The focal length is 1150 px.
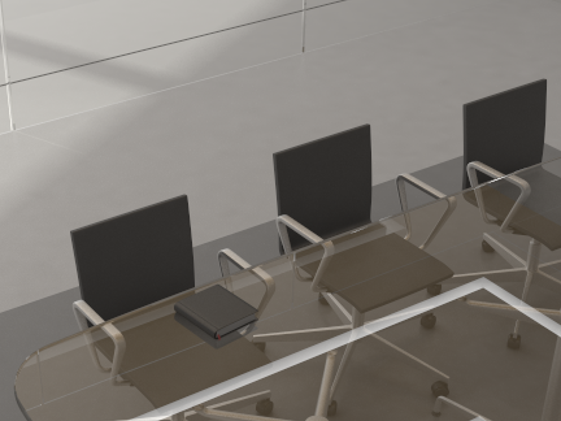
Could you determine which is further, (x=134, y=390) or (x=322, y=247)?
(x=322, y=247)

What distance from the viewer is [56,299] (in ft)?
15.0

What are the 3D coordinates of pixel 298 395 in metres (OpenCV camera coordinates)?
(0.05, 0.48, 2.96)

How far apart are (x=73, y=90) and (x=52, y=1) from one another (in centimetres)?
50

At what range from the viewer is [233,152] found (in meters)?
5.78

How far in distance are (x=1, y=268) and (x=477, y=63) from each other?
3.26 m

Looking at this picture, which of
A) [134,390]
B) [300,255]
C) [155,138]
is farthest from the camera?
[155,138]

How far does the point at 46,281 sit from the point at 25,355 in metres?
0.52

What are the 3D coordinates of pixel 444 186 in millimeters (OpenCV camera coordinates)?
(761, -108, 5506)

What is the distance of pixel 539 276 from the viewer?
3497mm

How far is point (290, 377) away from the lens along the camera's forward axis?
119 inches

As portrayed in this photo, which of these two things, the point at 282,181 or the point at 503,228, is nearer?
the point at 503,228

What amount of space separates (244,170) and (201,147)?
33 centimetres

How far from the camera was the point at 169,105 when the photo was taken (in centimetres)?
625

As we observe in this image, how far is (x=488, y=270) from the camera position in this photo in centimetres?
352

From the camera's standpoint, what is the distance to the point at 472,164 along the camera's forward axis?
14.1 ft

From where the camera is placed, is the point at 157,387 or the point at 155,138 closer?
the point at 157,387

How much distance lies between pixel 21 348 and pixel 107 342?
1270 millimetres

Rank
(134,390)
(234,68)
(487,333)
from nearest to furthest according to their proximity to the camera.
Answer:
(134,390) < (487,333) < (234,68)

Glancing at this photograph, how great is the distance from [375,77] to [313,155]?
2641 millimetres

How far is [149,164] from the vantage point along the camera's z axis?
5650 mm

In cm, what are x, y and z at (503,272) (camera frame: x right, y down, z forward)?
(66, 19, 351)

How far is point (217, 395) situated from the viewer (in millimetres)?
2949
